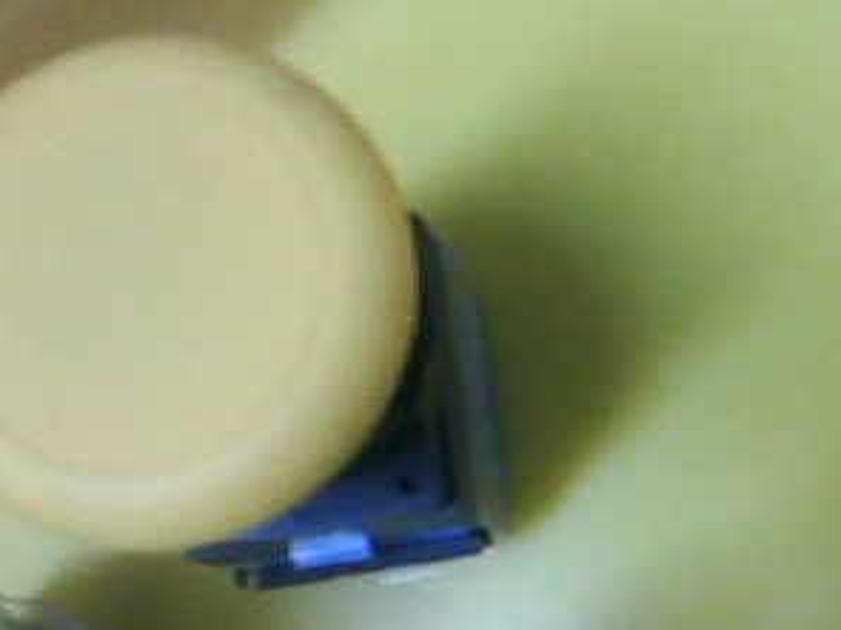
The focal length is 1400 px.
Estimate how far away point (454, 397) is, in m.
0.149
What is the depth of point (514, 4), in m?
0.180
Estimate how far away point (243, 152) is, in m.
0.102
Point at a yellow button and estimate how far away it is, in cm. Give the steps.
Position in the image: (155, 309)
Edge pixels: (7, 89), (309, 492)
Span in the image = √((309 − 7)² + (492 − 89)²) = 504 px
Real span ≈ 3.7 cm
Distance = focal length × real span ÷ span in the image = 1400 × 3.7 ÷ 504 = 10.3 cm
